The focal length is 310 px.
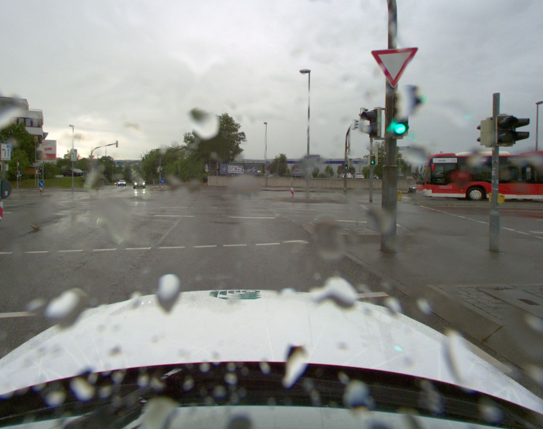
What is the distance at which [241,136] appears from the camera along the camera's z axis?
4907 cm

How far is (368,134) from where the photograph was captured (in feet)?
21.3

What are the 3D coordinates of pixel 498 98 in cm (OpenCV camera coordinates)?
(459, -239, 685)

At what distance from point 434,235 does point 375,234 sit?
1876 millimetres

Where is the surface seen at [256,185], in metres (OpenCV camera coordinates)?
(-2.13, -3.69, 40.46)

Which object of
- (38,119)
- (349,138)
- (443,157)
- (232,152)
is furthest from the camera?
(38,119)

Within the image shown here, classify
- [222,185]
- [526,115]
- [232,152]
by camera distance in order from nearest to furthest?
[526,115]
[222,185]
[232,152]

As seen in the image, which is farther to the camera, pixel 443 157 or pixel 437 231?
pixel 443 157

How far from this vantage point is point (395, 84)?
6.19 meters

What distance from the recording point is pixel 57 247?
6.43 m

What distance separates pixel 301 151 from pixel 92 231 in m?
14.2

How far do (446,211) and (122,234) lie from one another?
1346 cm

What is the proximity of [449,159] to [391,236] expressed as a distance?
1592cm

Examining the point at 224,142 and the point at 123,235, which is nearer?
the point at 123,235

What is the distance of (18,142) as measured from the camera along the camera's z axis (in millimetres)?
46332

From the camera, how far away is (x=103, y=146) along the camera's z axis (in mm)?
38486

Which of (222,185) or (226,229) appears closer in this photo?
(226,229)

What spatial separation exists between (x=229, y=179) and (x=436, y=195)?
27694mm

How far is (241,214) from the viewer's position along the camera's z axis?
39.9 feet

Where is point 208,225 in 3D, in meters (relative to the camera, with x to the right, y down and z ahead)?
(-1.96, 0.34, 9.43)

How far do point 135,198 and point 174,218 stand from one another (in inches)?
465

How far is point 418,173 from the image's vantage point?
23338 millimetres

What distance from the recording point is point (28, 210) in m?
8.18
